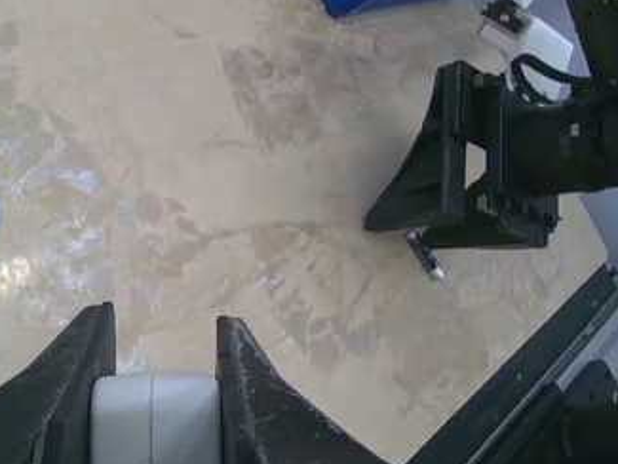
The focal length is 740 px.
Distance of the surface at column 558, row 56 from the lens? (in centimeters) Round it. 51 centimeters
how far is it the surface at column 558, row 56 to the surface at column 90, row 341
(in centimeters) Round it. 46 centimeters
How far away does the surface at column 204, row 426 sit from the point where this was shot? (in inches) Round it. 4 inches
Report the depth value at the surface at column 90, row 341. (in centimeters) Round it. 12 centimeters
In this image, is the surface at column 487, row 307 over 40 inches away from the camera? no
